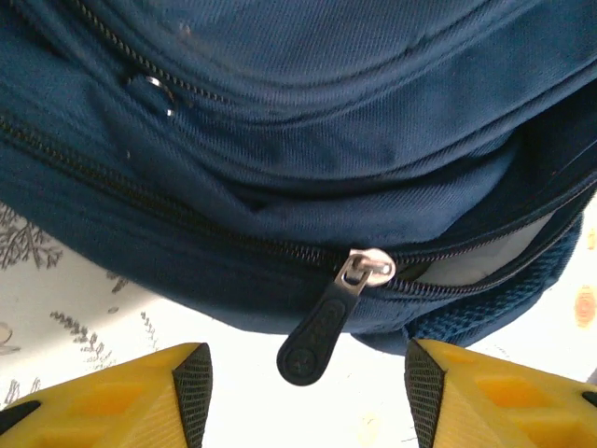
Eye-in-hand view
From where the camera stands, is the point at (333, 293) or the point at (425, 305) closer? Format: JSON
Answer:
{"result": "point at (333, 293)"}
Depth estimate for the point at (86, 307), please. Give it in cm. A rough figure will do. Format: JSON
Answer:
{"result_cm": 13}
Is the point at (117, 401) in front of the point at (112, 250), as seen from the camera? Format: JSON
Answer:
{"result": true}
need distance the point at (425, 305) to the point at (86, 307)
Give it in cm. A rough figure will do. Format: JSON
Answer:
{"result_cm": 12}
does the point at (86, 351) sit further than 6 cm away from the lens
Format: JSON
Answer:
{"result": true}
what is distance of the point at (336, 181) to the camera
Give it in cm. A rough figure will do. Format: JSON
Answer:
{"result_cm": 10}
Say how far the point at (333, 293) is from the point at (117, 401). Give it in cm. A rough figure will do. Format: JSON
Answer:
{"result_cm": 6}
